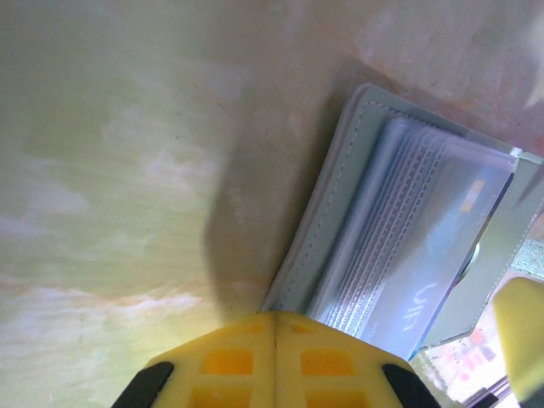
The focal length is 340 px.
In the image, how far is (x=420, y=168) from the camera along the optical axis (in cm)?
8.8

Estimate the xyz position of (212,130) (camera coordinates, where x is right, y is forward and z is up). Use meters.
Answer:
(-0.011, 0.062, 0.014)

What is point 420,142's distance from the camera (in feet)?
0.28

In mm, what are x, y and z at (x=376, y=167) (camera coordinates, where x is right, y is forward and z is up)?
(26, 84, 9)

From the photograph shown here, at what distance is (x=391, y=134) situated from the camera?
82mm

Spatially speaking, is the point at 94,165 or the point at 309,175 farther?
the point at 309,175

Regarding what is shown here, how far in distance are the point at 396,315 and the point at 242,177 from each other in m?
0.08

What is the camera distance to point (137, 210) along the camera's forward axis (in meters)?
0.06

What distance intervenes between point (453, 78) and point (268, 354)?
0.09 meters

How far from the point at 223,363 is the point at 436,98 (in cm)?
9.2

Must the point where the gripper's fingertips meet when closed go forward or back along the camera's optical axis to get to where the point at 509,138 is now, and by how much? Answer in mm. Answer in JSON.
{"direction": "forward", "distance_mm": 43}

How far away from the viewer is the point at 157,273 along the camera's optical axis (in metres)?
0.07

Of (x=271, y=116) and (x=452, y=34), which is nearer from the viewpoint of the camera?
(x=271, y=116)

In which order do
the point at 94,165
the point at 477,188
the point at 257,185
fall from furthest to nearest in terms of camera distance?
the point at 477,188, the point at 257,185, the point at 94,165

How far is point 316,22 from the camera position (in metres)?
0.07

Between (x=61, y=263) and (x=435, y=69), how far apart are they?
0.329 feet

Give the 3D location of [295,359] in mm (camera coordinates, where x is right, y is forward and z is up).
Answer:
(5, 66, -31)

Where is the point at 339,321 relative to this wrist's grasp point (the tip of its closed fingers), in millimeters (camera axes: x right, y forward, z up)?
(19, 4, -5)

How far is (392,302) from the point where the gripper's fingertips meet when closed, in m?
0.04

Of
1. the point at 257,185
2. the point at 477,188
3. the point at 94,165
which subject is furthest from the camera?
the point at 477,188

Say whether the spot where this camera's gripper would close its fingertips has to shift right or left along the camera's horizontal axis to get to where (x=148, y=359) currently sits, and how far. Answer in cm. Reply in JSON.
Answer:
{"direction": "left", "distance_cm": 3.0}

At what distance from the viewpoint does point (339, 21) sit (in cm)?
6.8

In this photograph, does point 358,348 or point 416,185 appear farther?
point 416,185

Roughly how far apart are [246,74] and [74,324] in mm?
57

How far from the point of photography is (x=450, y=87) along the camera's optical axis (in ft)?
0.33

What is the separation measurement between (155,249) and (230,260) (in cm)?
1.9

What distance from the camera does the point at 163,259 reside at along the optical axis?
0.224ft
